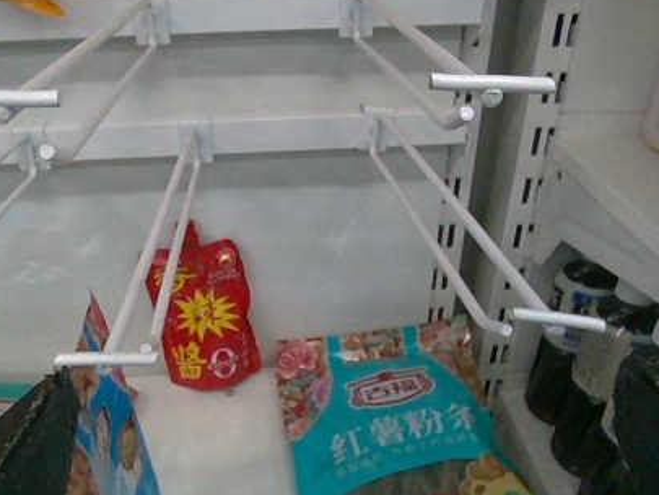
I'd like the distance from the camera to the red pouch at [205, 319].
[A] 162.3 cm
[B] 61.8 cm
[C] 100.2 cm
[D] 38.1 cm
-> B
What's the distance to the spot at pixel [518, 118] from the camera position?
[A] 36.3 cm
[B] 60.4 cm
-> B
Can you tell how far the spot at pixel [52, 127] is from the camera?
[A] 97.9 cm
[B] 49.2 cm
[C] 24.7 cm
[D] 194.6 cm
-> B
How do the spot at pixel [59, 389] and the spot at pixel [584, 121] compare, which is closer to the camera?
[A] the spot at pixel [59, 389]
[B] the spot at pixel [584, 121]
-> A
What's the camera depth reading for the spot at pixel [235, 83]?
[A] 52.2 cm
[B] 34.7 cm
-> A
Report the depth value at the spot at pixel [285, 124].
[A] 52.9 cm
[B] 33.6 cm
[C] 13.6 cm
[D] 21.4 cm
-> A
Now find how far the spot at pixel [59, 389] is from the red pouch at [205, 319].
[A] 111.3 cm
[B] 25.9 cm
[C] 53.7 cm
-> C
